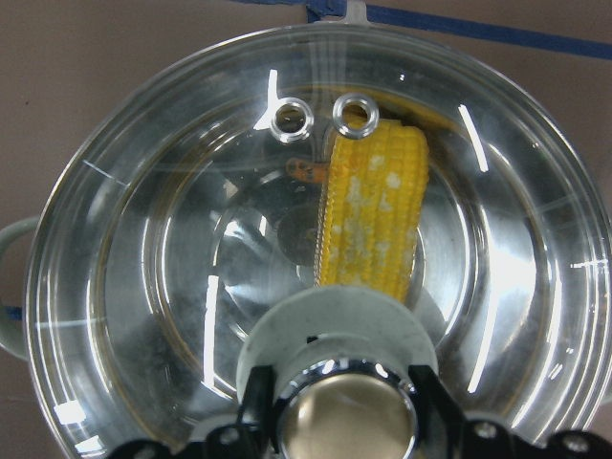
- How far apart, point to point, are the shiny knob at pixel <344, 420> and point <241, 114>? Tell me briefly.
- Close to 13 centimetres.
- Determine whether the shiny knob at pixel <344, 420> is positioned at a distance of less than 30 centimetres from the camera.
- yes
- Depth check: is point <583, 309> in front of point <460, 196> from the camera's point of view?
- yes
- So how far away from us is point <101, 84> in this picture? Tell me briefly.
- Close to 29 centimetres.
